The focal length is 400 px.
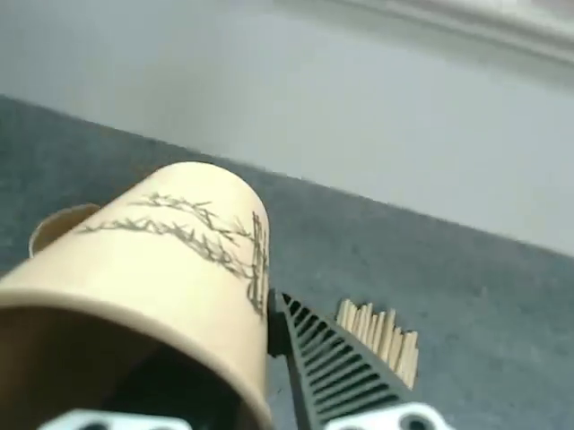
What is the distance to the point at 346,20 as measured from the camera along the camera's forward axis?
35.6cm

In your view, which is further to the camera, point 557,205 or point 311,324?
point 557,205

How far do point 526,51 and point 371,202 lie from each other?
228mm

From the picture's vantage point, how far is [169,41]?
0.41m

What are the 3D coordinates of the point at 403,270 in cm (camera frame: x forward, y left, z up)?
(45.2, -11.7, -6.1)

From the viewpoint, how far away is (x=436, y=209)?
500mm

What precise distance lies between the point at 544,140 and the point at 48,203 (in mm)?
510

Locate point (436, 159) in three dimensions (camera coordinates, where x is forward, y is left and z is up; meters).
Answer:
(0.447, -0.152, 0.061)

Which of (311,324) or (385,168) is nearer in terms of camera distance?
(311,324)

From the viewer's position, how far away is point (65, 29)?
426 mm

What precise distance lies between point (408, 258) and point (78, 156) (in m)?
0.40

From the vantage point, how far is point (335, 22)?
359 millimetres

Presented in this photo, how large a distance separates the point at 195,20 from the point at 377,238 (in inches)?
11.75

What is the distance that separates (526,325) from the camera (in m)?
0.44

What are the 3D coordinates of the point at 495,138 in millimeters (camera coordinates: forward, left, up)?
(411, -200, 78)

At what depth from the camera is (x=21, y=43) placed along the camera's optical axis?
1.483ft

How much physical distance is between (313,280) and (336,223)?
83 millimetres

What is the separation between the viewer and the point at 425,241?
0.48 metres

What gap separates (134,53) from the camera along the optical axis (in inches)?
16.96

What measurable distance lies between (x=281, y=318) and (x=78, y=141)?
0.46 metres
